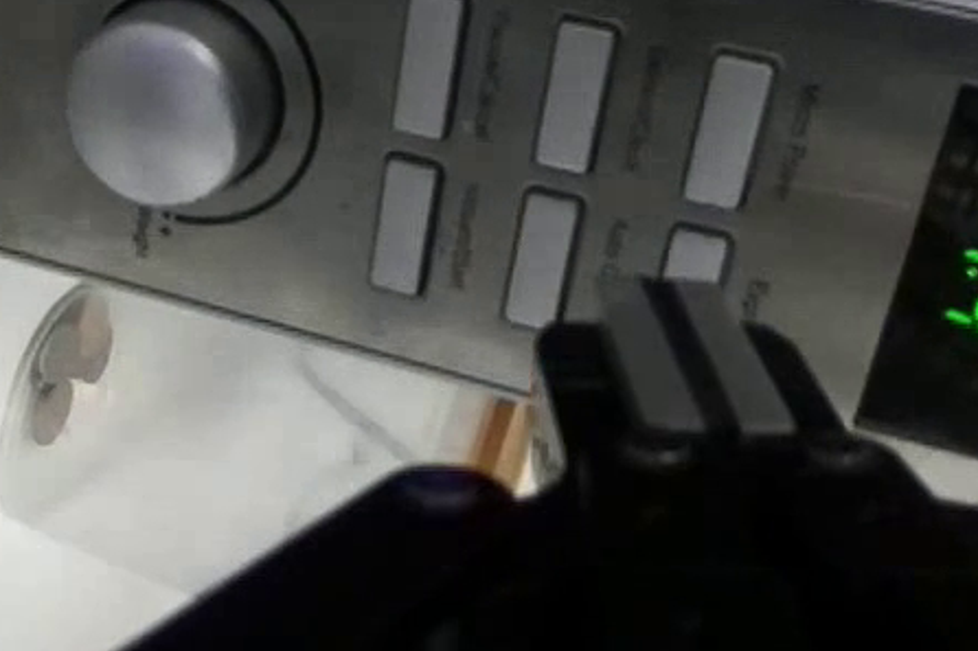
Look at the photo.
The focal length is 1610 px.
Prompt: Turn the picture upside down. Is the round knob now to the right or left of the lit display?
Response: right

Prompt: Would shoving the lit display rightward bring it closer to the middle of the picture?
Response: no

